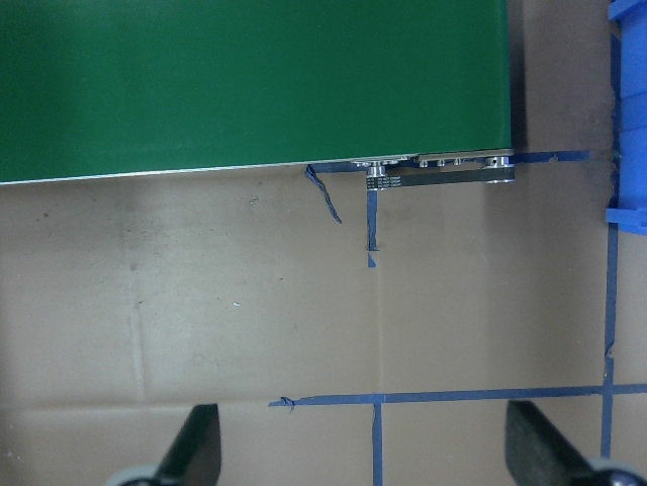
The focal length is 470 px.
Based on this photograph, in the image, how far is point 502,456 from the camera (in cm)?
50.5

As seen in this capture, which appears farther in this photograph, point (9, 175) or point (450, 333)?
point (450, 333)

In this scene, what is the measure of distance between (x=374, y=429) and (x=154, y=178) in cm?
34.2

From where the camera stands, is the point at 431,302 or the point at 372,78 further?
the point at 431,302

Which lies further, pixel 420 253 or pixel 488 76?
pixel 420 253

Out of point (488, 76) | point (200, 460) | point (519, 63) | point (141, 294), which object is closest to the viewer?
point (200, 460)

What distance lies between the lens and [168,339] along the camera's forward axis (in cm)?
48.6

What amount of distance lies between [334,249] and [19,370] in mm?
355

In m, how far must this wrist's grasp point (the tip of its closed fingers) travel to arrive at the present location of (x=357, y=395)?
0.34

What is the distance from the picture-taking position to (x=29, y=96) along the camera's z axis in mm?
394

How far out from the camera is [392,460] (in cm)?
49.5

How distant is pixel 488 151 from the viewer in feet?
1.27

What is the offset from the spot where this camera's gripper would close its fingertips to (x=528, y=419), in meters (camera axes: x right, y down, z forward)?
(0.045, -0.009, -0.029)

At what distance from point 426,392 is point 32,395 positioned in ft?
1.36

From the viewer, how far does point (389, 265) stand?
18.61 inches

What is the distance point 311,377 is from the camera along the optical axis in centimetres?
48.7

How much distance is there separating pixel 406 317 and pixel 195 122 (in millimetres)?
274

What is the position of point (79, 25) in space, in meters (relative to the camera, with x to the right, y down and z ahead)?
(-0.204, -0.180, 0.387)

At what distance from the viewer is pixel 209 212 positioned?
0.47 meters

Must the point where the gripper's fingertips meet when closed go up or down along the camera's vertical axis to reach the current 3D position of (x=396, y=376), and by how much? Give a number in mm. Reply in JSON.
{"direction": "down", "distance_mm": 79}

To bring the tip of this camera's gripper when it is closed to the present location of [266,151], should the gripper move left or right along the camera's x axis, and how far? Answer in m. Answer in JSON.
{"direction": "left", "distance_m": 0.061}

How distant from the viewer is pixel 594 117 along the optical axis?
1.484ft

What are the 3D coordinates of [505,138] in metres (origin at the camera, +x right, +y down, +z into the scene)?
(0.149, -0.086, 0.387)

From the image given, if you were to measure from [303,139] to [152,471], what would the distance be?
387 millimetres

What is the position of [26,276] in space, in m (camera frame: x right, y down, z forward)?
(-0.307, 0.035, 0.481)

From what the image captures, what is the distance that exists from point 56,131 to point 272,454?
0.38 m

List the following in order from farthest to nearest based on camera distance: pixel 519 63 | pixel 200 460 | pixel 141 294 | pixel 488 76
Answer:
1. pixel 141 294
2. pixel 519 63
3. pixel 488 76
4. pixel 200 460
